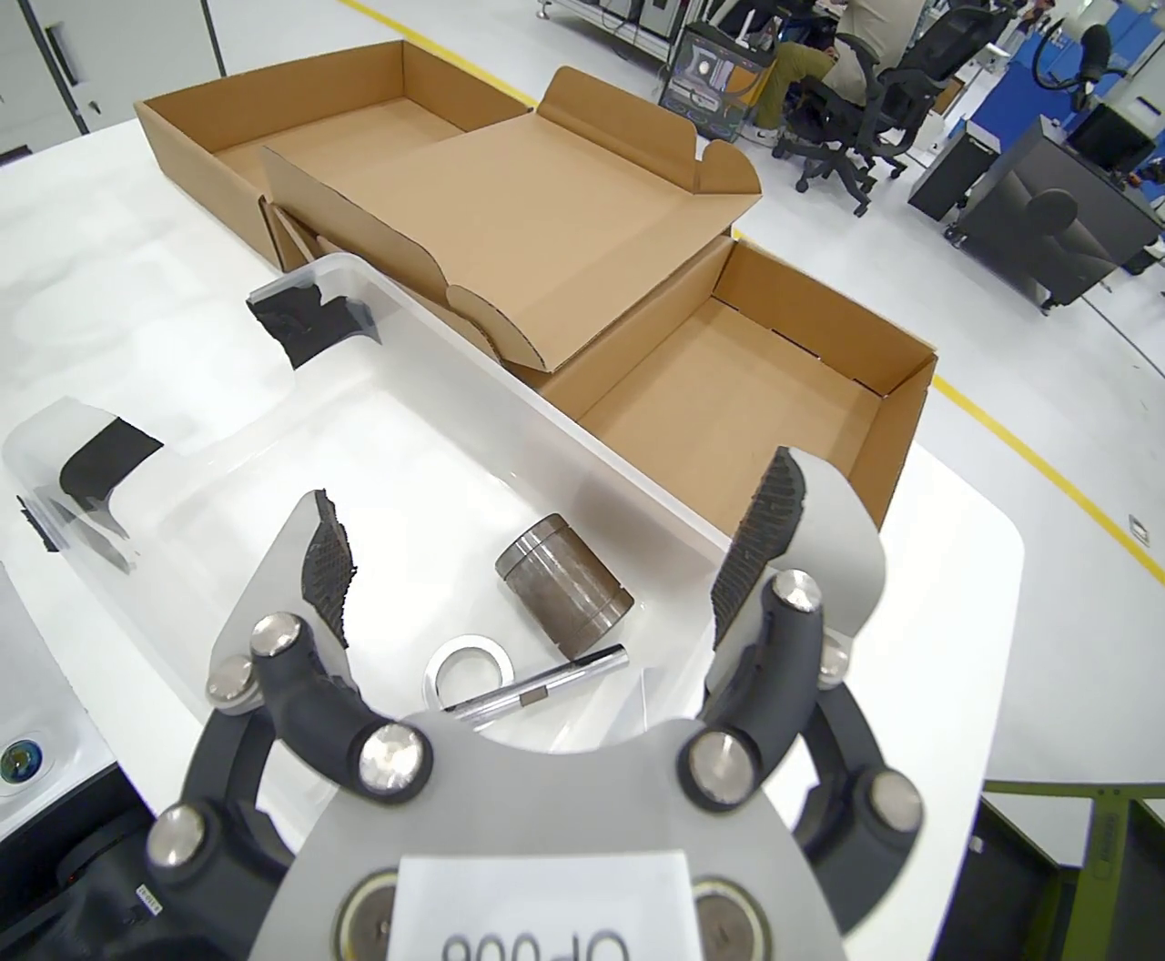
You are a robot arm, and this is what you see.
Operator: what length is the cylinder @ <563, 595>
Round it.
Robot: 7 cm.
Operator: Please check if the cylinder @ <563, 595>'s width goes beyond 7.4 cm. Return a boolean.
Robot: False
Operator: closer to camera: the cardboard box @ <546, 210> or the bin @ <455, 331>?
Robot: The bin.
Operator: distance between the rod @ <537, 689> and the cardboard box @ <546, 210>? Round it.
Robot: 36 cm.
